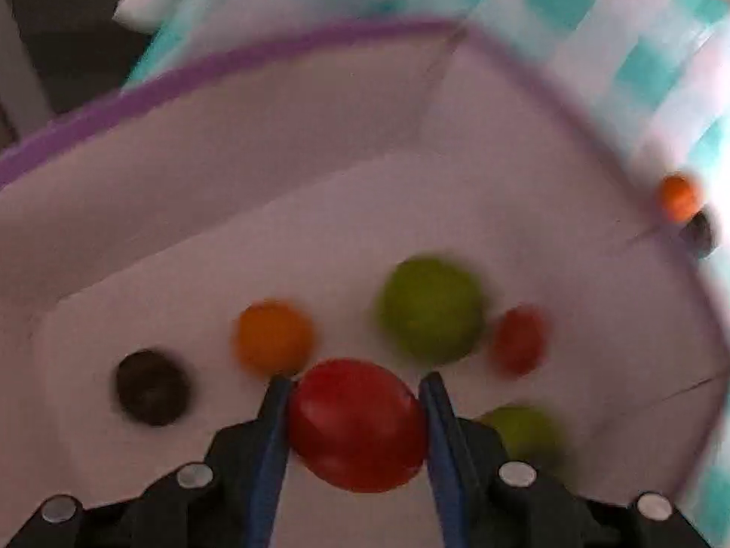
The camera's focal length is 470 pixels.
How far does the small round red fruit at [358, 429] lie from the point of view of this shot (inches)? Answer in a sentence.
In camera coordinates, the small round red fruit at [358, 429] has a depth of 4.1 inches.
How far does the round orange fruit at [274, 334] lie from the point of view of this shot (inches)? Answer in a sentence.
In camera coordinates, the round orange fruit at [274, 334] has a depth of 8.7 inches.
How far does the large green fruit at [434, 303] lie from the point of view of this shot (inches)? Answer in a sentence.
In camera coordinates, the large green fruit at [434, 303] has a depth of 8.4 inches.
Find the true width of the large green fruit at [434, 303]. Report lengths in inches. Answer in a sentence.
The physical width of the large green fruit at [434, 303] comes out to 2.1 inches.
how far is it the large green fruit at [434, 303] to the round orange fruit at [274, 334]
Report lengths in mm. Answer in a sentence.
The distance separating the large green fruit at [434, 303] and the round orange fruit at [274, 334] is roughly 77 millimetres.
